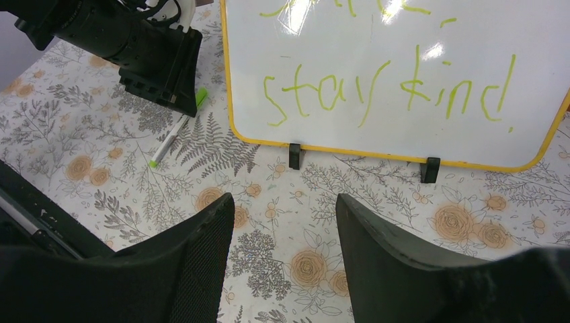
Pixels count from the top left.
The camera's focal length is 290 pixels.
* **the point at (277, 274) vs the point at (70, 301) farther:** The point at (277, 274).
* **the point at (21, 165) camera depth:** 43 cm.
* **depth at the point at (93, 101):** 47 cm.
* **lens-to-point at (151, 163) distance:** 40 cm.
